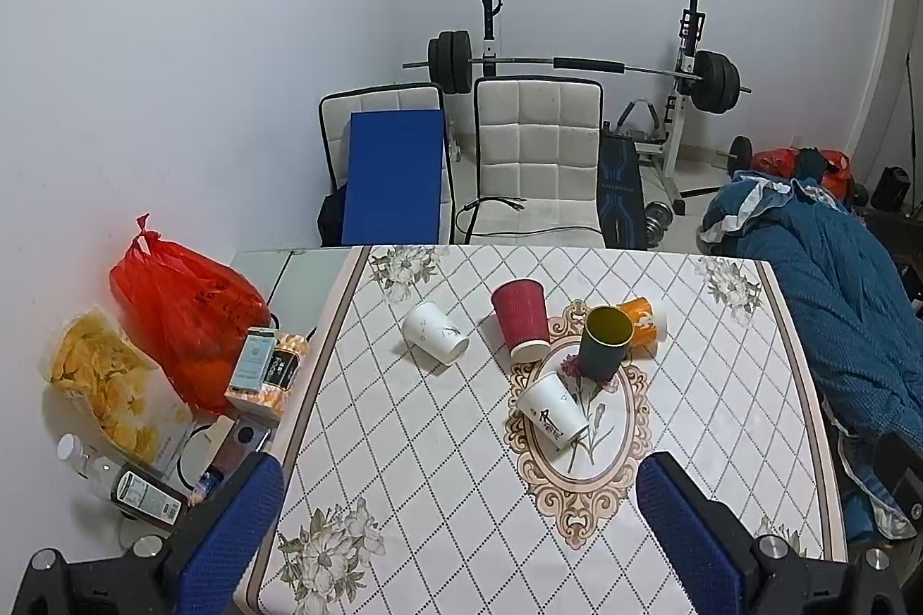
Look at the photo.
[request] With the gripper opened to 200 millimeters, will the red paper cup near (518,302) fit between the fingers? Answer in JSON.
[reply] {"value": true}
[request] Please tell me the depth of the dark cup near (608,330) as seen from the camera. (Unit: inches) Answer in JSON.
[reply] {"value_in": 23.2}
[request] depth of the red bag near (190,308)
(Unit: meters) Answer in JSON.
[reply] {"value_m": 0.584}
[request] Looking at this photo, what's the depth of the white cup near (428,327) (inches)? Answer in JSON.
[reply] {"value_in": 25.2}
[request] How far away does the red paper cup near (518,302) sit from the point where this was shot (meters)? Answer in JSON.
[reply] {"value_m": 0.641}
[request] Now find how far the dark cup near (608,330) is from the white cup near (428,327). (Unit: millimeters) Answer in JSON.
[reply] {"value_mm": 263}
